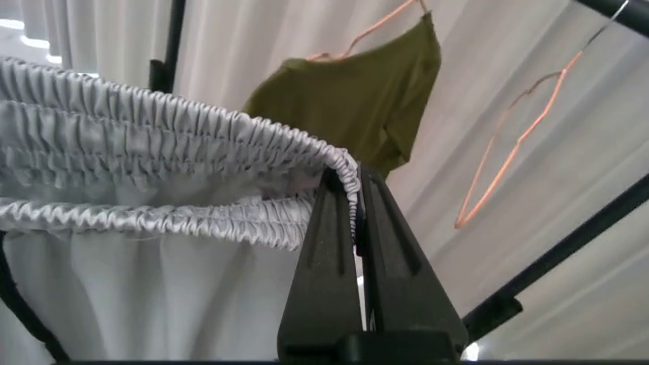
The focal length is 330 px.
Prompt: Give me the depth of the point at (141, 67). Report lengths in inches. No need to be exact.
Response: 56 inches

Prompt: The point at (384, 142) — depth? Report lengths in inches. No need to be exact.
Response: 21 inches

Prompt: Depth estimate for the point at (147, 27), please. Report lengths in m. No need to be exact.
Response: 1.32 meters

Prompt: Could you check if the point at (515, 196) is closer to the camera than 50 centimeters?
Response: no

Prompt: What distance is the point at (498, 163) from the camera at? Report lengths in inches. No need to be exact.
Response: 39 inches

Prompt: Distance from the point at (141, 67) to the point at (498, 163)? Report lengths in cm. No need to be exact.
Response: 145 centimeters

